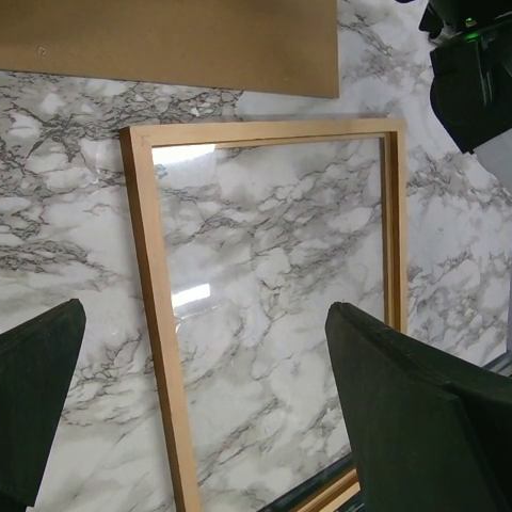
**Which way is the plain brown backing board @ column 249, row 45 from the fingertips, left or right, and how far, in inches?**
1.1 inches to the right

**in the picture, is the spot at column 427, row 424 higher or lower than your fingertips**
lower

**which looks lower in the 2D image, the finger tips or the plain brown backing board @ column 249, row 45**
the finger tips

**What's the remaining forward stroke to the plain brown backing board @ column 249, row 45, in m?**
0.291 meters

